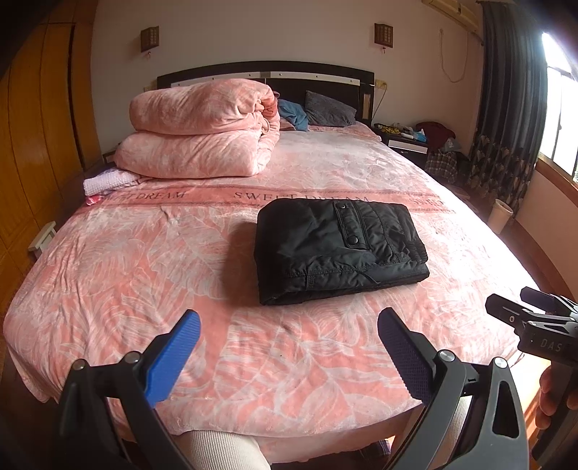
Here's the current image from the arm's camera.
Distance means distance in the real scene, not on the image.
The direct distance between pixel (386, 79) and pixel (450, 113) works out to ninety-two centimetres.
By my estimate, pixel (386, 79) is one hundred fifty centimetres from the camera.
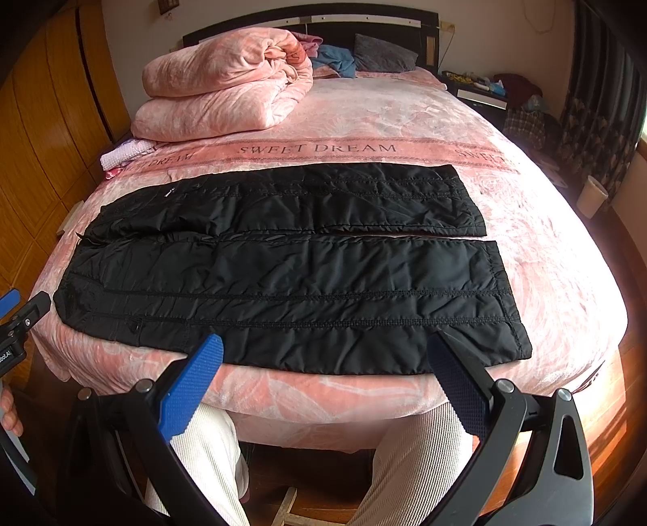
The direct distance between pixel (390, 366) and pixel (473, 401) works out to nineteen centimetres.
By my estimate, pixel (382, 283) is thirty-one centimetres from the camera.
